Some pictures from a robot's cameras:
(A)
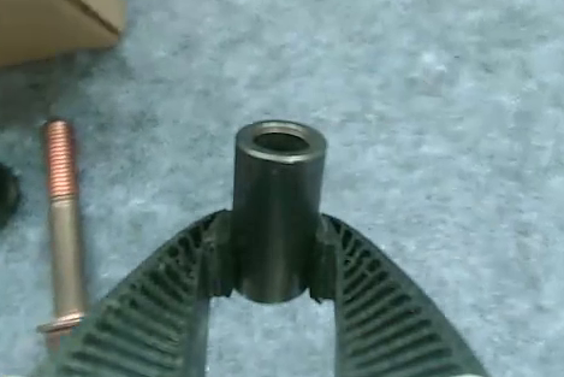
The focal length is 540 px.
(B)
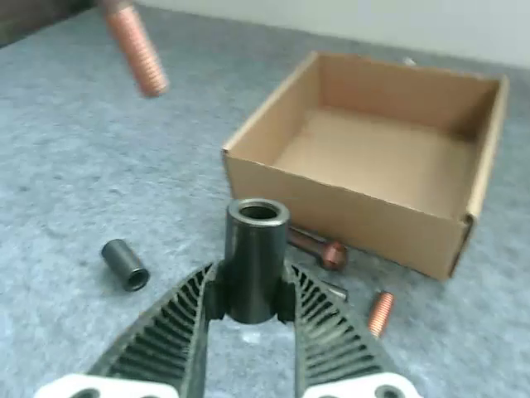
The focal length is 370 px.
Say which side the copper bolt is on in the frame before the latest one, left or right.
left
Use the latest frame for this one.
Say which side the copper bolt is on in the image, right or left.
right
